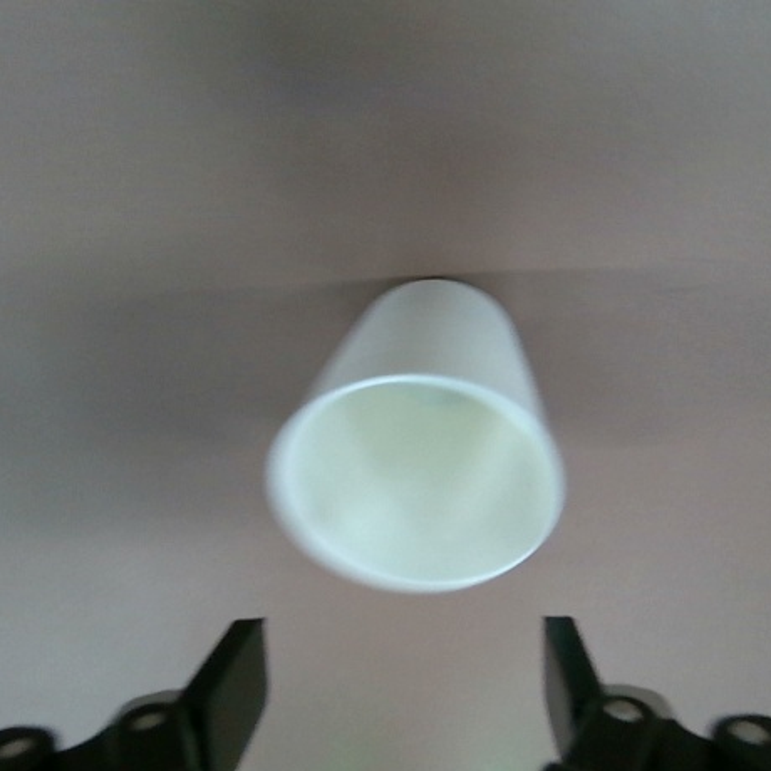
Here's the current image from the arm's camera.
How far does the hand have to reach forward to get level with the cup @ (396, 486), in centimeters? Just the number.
4.5
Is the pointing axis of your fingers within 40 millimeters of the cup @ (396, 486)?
yes
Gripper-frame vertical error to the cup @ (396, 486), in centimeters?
2.9 up
